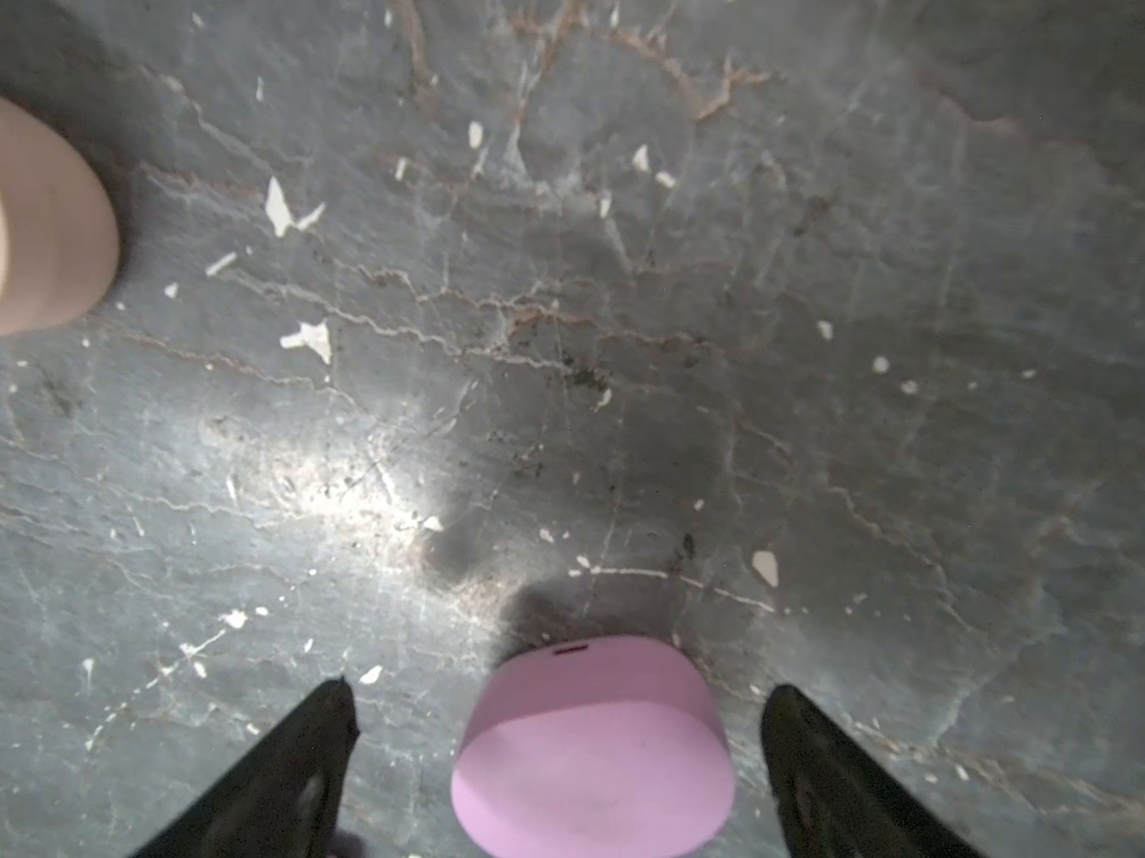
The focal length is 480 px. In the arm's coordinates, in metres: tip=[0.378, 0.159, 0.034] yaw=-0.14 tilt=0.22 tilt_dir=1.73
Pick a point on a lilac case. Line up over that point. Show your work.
Lilac case: pixel (594, 744)
Spot straight below the gripper: (555, 705)
Error right in the picture ≈ 0.008 m
Error up in the picture ≈ -0.007 m
Picture right, in the arm's axes = (cos(yaw), sin(yaw)) = (cos(-0.14), sin(-0.14)) = (0.990, -0.140)
Picture up, in the arm's axes = (-sin(yaw), cos(yaw)) = (0.140, 0.990)
Move = error right × picture right + error up × picture up = 0.008 × (0.990, -0.140) + (-0.007) × (0.140, 0.990) = (0.007, -0.008) m
Target = tip + move = (0.378, 0.159) + (0.007, -0.008) = (0.385, 0.151) m
Length of the move = √(0.007² + (-0.008)²) = 0.011 m
Already lined up (within 0.02 m)? 0.011 < 0.02, so yes
